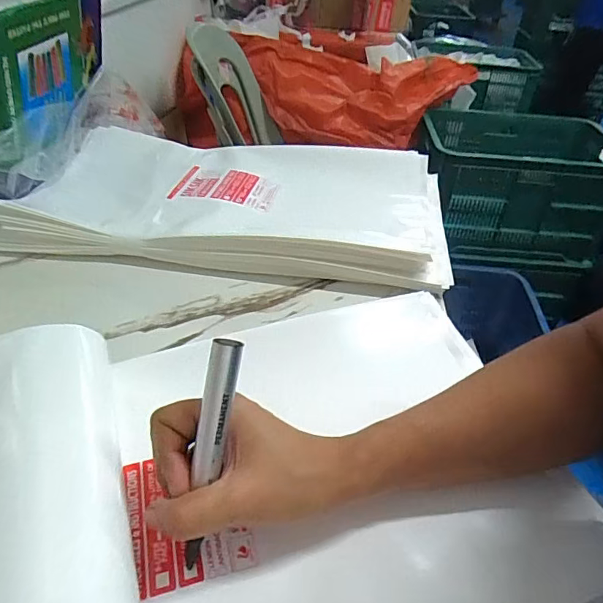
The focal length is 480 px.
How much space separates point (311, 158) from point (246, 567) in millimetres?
522

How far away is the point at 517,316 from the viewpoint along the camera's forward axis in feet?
4.581

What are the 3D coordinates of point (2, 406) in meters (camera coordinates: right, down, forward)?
(-0.187, 0.065, 0.306)

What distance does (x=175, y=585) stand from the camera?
26.2 centimetres

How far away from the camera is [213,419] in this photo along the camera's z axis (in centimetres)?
25.3

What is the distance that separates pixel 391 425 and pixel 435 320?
158mm

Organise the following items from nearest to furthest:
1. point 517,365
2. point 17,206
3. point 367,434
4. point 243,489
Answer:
point 243,489 → point 367,434 → point 517,365 → point 17,206

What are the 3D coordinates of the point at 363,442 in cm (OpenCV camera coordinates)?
(3.6, 8.2, 28.1)

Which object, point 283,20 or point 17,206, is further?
point 283,20

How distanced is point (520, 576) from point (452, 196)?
1.057 metres

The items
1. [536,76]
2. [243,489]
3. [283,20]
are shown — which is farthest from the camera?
[536,76]

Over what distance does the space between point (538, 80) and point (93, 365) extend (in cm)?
221.1

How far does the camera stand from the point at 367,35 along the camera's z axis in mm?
1468

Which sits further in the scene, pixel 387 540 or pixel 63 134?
pixel 63 134

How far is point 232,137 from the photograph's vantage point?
3.393 feet

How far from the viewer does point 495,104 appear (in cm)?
193.8

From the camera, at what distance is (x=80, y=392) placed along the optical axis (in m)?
0.324

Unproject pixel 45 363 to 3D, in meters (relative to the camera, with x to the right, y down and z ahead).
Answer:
(-0.171, 0.041, 0.325)

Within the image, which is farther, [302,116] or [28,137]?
[302,116]

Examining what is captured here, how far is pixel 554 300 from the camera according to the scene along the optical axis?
1371mm

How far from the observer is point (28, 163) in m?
0.537

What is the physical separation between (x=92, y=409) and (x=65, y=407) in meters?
0.016

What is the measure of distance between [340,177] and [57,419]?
18.06 inches
